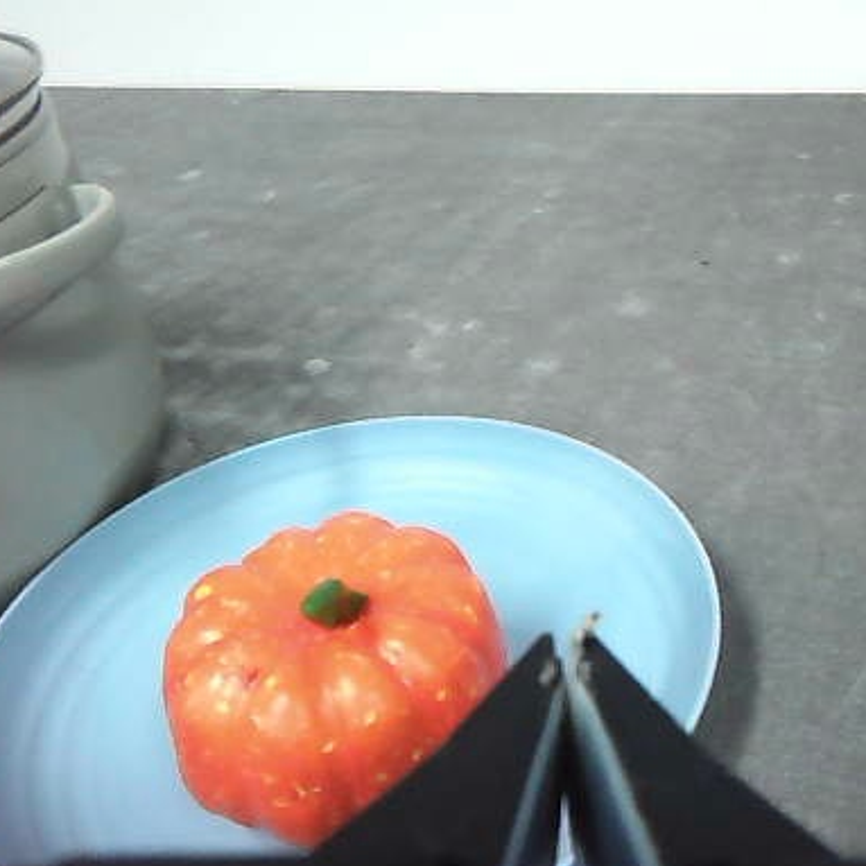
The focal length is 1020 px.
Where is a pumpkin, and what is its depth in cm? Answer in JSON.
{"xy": [328, 672], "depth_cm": 21.9}
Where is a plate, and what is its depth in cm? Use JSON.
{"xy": [573, 521], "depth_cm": 32.7}
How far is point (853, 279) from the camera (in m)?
0.472
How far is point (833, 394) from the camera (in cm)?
39.3
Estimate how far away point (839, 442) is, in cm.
36.7
